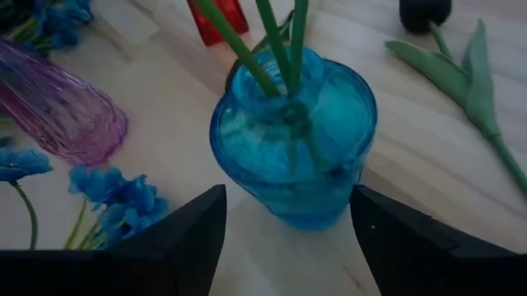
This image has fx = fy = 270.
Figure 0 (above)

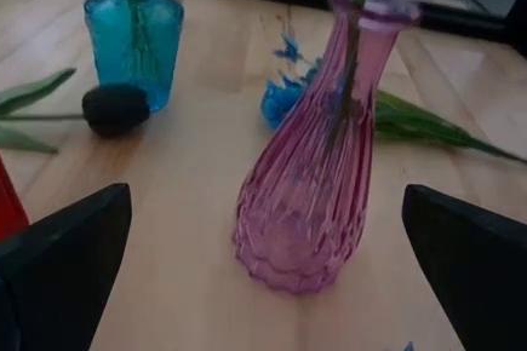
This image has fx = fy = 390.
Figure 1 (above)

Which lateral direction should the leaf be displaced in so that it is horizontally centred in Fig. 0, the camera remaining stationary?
left
